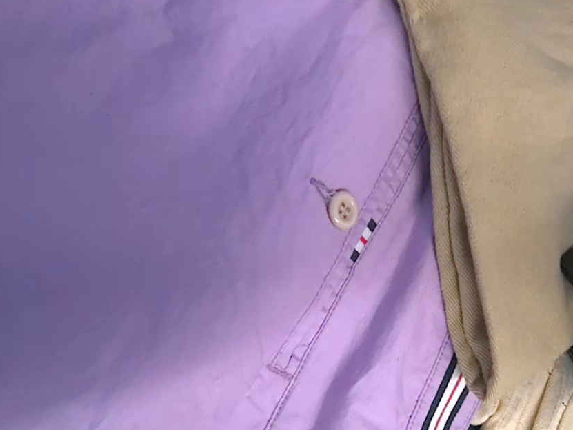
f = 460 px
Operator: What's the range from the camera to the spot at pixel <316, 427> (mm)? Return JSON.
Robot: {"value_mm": 197}
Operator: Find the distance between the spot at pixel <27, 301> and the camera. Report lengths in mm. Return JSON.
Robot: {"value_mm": 171}
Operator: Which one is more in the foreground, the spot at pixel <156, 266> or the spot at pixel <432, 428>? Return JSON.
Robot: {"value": "spot at pixel <156, 266>"}
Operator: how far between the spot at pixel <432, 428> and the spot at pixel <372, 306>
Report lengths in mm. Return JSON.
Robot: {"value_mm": 68}
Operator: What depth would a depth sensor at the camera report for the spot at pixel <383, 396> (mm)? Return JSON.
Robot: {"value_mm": 202}
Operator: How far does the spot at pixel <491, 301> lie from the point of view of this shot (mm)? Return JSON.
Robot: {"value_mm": 192}
